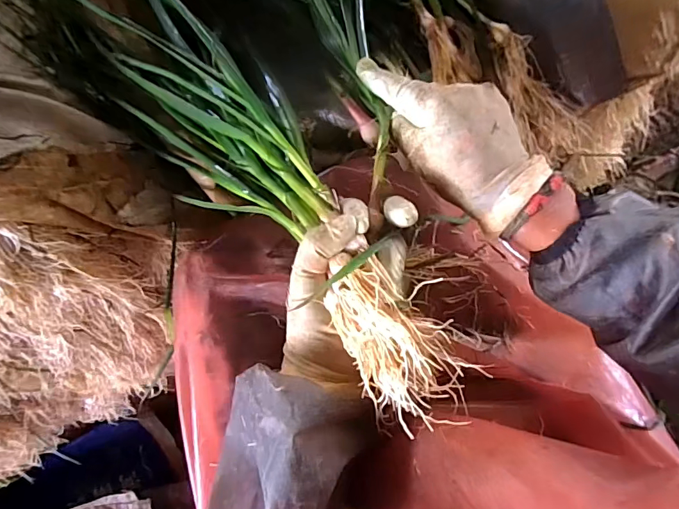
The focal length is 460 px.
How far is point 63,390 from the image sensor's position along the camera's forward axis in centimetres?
53.4

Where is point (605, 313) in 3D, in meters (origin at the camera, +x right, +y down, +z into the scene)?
(0.168, 0.038, 0.285)

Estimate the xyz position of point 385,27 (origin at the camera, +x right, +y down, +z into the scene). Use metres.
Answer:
(0.045, -0.211, 0.445)

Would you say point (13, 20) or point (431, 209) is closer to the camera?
point (431, 209)

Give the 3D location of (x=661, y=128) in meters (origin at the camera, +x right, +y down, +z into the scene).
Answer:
(0.553, -0.212, 0.790)

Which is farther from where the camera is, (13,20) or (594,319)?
(13,20)

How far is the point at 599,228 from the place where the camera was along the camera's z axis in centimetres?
26.2

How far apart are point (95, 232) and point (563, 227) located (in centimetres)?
39.2

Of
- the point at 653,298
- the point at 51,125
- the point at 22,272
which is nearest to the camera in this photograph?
the point at 653,298

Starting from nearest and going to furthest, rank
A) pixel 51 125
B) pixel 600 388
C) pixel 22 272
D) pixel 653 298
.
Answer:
1. pixel 653 298
2. pixel 600 388
3. pixel 22 272
4. pixel 51 125

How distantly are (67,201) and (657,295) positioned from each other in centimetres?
46.3

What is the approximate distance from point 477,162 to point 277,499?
0.24m

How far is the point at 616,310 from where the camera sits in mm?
280

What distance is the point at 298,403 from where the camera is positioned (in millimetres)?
282

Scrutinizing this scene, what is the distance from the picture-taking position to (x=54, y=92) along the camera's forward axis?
0.46 metres

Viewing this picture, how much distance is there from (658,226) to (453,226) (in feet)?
0.59

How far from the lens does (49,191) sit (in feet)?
1.37

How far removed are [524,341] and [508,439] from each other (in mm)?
162

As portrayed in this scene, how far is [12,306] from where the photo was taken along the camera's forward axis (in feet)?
1.35

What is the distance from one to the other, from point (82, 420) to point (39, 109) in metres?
0.40

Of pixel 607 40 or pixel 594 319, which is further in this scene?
pixel 607 40

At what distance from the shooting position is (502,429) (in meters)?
0.26

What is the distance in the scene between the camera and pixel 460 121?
292mm
